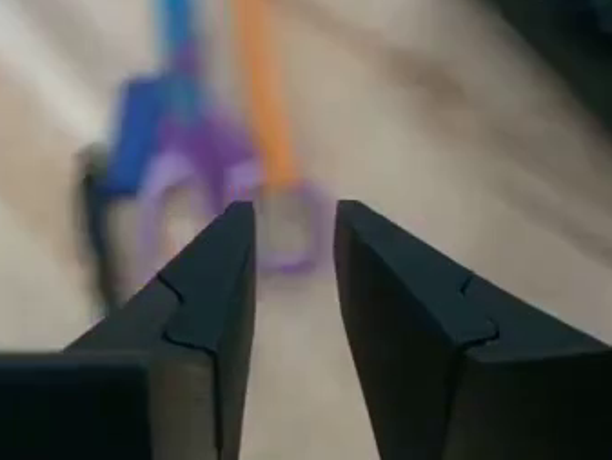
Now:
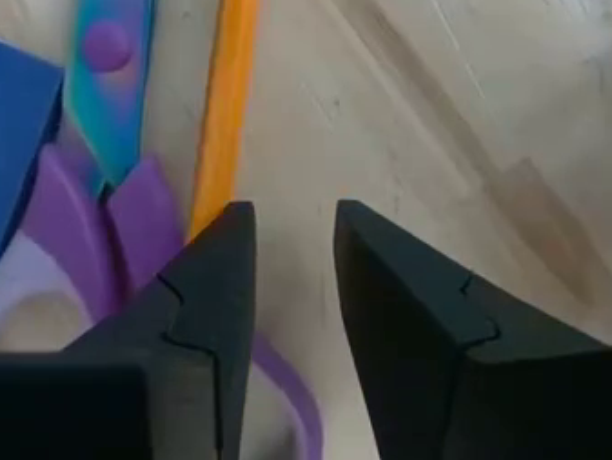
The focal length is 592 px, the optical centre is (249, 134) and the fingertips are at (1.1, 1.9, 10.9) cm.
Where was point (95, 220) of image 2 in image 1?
[194, 118]
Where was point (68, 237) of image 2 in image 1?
[180, 140]
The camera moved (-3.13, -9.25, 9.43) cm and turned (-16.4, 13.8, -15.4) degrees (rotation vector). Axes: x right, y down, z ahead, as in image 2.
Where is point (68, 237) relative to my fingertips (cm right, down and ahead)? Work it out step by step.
In image 1: (180, 140)
Lens distortion: small
Corrected for the turn = (180, 140) rotated by (16.4, -13.8, 15.4) degrees = (48, -79)
Parallax in y = -79 - 237 = -316 px
Pixels from centre = -79 - 134 = -213 px
Depth = (focal length * move down - pixels from centre * move ahead) / parallax = (592 * (-9.25) - (-213) * 9.43) / (-316) = (-5476 - (-2008.59)) / (-316) = -3467.41 / (-316) = 11.0 cm
Right of the camera = (x - centre x) * depth / focal length = (68 - 249) * 11.0 / 592 = -3.4 cm
Down from the camera = (y - centre y) * depth / focal length = (237 - 134) * 11.0 / 592 = 1.9 cm
From the fingertips = (right, down, depth) - fingertips = (-3.4, 1.9, 11.0) - (1.1, 1.9, 10.9) = (-4.5, 0.0, 0.1) cm
Would the fingertips close on that exact spot? maybe
